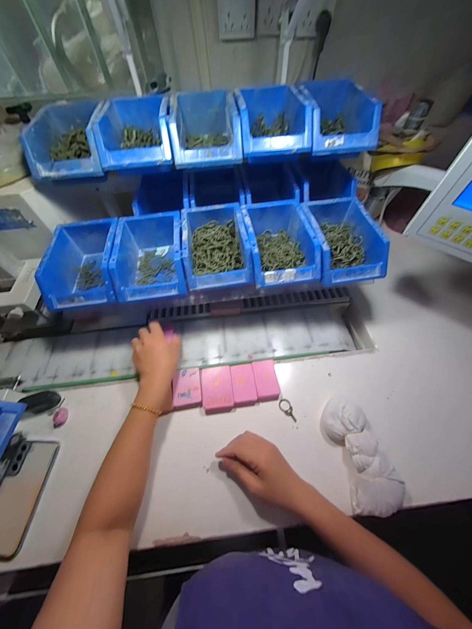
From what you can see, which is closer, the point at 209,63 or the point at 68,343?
the point at 68,343

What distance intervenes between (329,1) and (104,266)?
78.8 cm

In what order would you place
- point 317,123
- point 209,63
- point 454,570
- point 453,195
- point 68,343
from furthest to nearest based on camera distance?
1. point 454,570
2. point 209,63
3. point 68,343
4. point 317,123
5. point 453,195

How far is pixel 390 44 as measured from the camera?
2.679 ft

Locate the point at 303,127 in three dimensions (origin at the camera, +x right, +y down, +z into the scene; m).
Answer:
(0.123, -0.336, 0.404)

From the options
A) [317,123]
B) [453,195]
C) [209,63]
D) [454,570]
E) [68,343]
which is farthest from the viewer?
[454,570]

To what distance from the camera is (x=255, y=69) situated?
649 millimetres

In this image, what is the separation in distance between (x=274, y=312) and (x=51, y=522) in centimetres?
53.9

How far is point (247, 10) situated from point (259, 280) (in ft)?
2.146

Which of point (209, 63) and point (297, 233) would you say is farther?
point (209, 63)

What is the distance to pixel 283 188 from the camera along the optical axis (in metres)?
0.586

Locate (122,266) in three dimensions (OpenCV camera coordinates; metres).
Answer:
(-0.208, -0.088, 0.412)

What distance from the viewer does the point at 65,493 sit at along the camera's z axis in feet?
1.234

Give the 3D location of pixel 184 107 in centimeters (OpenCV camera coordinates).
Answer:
(-10.5, -43.1, 46.7)

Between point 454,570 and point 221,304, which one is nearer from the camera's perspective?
point 221,304

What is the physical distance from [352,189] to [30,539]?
0.868m

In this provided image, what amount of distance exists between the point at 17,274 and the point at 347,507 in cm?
75.4

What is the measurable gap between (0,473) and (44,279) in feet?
1.105

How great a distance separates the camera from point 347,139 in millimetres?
413

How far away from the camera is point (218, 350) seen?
0.484 metres

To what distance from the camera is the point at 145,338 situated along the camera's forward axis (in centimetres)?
42.5

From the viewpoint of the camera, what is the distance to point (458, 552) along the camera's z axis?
0.790 metres

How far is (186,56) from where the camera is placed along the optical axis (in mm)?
593
